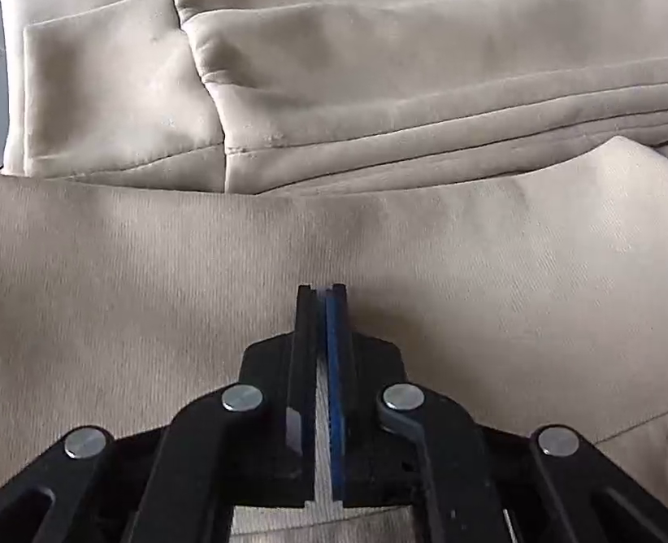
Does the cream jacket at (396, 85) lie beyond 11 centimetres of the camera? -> yes
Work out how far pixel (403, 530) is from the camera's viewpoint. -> About 9.5 centimetres.
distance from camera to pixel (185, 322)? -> Maybe 11.4 centimetres.
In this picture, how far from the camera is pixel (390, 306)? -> It's about 12.5 centimetres away.
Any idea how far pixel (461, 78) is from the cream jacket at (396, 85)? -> I get 2.7 centimetres.
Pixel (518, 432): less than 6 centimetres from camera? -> no
